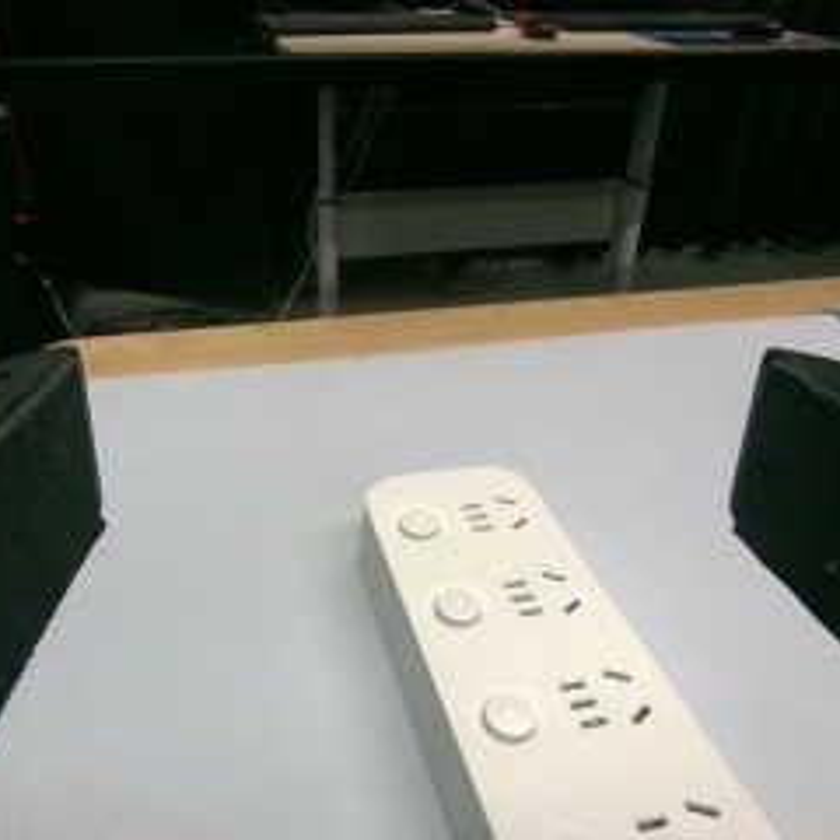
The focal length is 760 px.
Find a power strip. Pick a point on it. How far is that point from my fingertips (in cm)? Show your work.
Where the fingertips would meet: pixel (428, 433), depth ≈ 11.2 cm
Power strip: pixel (544, 666), depth ≈ 22.6 cm
Forward = object depth − fingertip depth = 22.6 − 11.2 = 11.4 cm
Right of the fingertips ≈ 4.5 cm
Down from the fingertips ≈ 7.1 cm
Total distance = √(forward² + right² + down²) = √(11.4² + 4.5² + 7.1²) = 14.2 cm
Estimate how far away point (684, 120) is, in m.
2.341
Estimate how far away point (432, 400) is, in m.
0.426
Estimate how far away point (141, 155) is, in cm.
180.4
